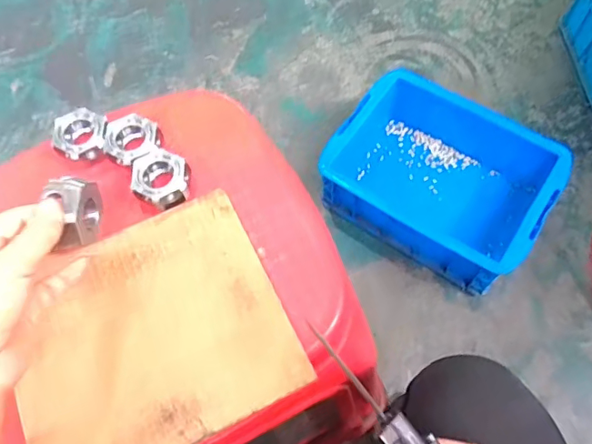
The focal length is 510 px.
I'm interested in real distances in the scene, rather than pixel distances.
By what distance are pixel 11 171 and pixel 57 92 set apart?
827 millimetres

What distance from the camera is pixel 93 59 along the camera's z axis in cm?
120.3

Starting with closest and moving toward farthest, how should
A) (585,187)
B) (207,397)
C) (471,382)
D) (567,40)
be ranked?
(207,397) → (471,382) → (585,187) → (567,40)

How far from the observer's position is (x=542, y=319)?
884mm

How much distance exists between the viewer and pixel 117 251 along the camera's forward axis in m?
0.419

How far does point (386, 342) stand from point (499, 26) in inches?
31.98

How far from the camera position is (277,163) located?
455mm

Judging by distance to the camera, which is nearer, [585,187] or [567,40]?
[585,187]

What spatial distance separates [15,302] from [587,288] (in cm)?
91.5

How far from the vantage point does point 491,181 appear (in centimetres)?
100.3

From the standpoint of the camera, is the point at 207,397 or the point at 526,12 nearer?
the point at 207,397

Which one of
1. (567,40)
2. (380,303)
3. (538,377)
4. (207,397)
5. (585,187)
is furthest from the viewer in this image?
(567,40)

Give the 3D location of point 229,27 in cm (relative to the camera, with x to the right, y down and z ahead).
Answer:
(-15.9, -46.4, 122.8)

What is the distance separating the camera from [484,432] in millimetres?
410

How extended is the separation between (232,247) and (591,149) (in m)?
0.924

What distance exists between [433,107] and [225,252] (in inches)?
28.20

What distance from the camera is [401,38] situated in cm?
119.7

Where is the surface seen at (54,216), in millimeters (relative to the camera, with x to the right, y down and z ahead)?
(-151, -4, 322)

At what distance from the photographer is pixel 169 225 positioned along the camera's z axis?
428mm

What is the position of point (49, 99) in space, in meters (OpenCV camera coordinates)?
(-0.551, -0.274, 1.158)

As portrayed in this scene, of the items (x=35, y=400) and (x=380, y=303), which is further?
(x=380, y=303)

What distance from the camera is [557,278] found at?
0.917 meters

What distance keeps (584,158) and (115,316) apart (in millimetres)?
991
